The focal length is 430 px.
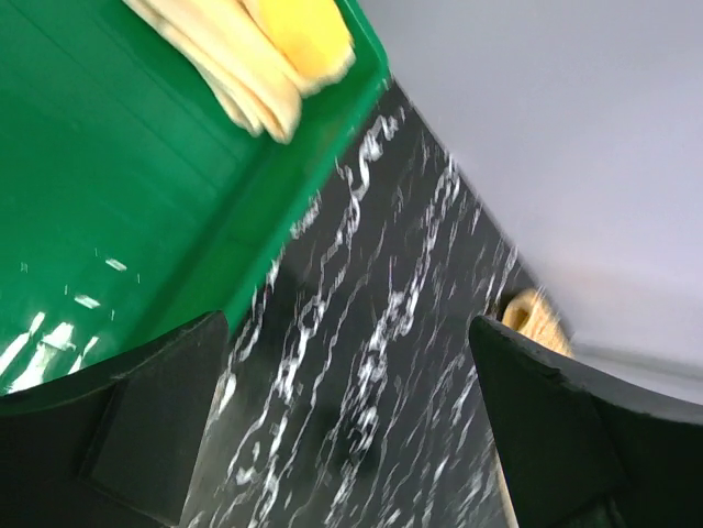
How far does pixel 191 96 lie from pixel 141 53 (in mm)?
38

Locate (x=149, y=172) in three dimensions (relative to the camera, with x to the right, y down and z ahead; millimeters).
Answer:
(-132, -62, 275)

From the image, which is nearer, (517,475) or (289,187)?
(517,475)

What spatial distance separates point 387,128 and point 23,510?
42.6 centimetres

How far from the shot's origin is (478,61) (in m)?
0.380

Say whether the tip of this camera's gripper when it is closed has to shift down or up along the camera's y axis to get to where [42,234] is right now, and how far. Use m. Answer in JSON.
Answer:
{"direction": "up", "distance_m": 0.038}

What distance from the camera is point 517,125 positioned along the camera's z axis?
0.434 metres

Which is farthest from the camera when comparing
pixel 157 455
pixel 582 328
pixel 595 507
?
pixel 582 328

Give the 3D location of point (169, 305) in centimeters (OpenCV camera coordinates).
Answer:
(-12.6, 2.6, 29.4)

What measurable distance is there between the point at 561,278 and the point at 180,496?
73.8cm

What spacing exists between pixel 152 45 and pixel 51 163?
97 mm

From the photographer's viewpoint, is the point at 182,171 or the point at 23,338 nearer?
the point at 23,338

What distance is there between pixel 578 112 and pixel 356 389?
339 mm

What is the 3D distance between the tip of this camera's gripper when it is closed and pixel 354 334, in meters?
0.286

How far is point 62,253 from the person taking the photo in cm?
24.7

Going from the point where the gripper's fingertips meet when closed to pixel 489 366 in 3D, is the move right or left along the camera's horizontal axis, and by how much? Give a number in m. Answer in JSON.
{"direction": "right", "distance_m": 0.043}

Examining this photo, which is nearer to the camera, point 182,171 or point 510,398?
point 510,398

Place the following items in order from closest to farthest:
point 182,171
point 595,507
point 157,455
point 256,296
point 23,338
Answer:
1. point 595,507
2. point 157,455
3. point 23,338
4. point 182,171
5. point 256,296

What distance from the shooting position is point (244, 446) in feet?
1.154

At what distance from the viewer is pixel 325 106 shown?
335 mm

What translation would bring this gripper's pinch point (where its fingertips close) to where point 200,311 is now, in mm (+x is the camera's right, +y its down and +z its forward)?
(-96, 9, 124)

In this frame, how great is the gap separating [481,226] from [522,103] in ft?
0.689

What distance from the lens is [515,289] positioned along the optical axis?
0.685 meters

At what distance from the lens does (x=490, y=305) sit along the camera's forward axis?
62.9 centimetres

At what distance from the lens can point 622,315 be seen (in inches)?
30.19

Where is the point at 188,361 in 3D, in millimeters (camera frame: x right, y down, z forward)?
(-44, 25, 114)

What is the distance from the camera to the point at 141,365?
92 millimetres
